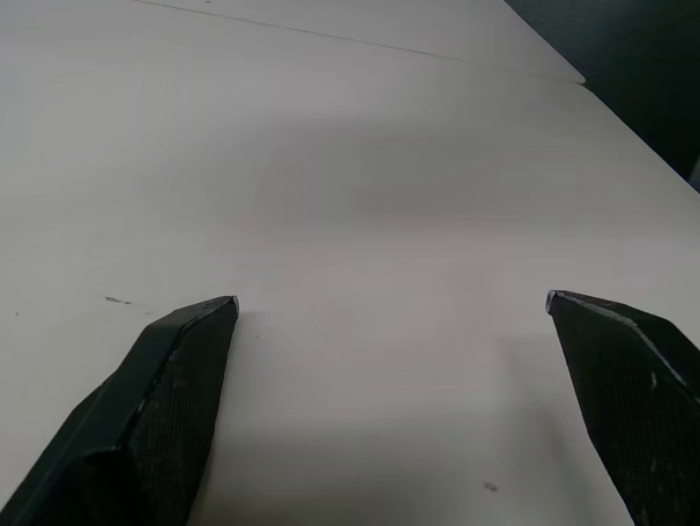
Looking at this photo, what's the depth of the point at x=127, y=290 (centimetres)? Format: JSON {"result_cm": 10.6}
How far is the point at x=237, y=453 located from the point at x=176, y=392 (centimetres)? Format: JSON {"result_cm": 2.4}
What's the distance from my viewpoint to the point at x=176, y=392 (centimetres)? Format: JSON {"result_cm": 6.9}
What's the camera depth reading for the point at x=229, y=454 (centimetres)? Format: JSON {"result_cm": 8.5}
